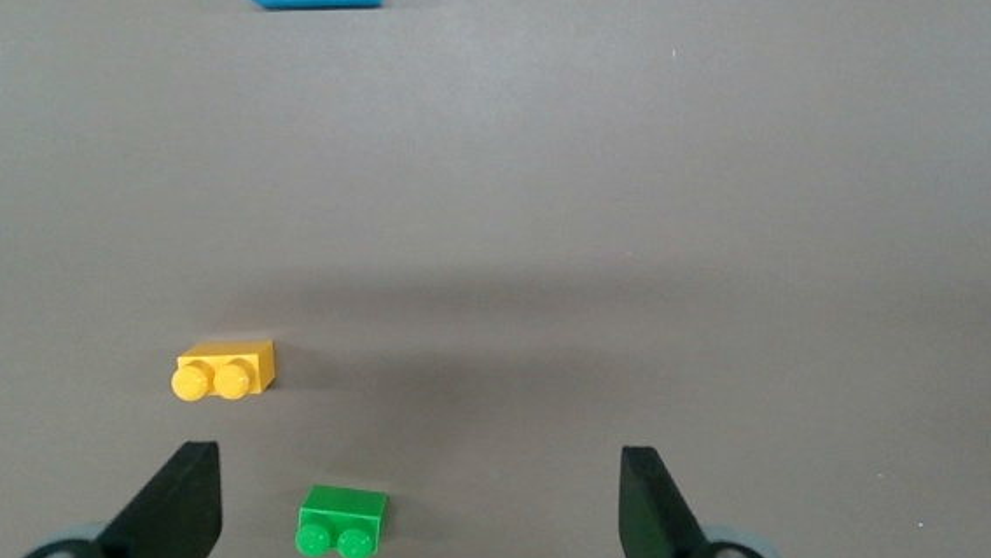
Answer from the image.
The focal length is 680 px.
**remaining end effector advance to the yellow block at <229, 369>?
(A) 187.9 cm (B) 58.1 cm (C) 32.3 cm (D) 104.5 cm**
C

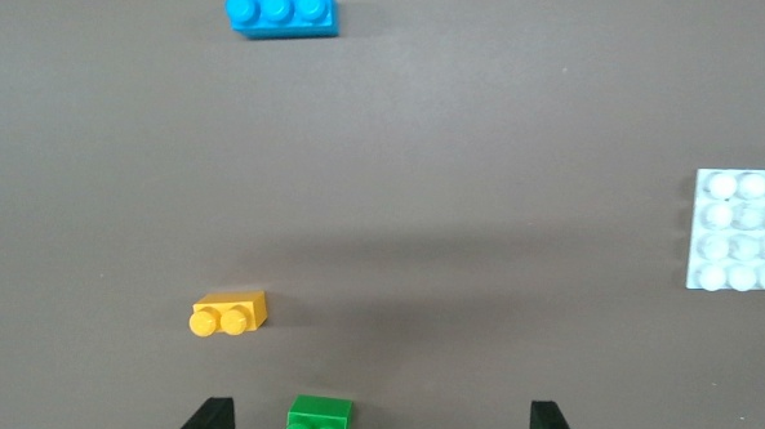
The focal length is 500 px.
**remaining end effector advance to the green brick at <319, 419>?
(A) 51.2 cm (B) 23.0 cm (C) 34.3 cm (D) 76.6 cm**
C

